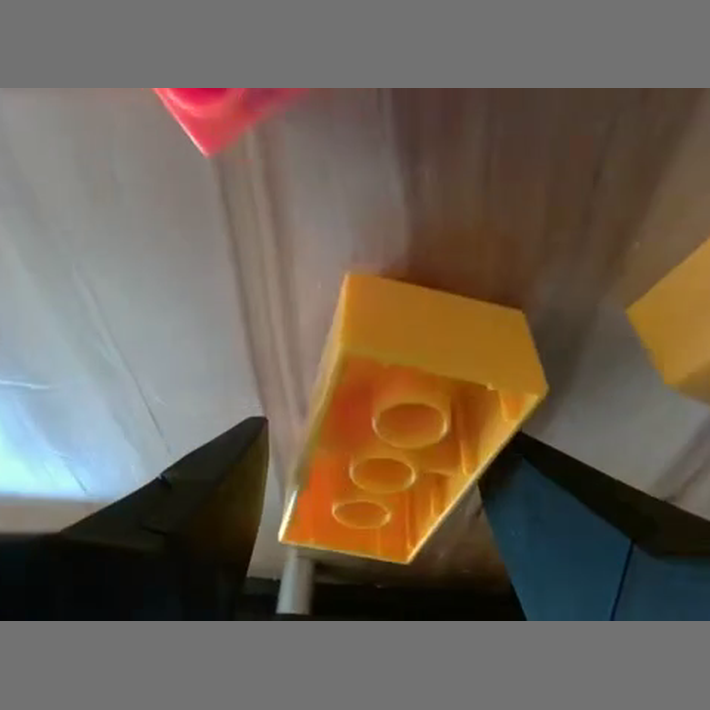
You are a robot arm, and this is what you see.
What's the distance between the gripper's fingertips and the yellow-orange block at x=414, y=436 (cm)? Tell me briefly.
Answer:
About 3.1 cm straight-line.
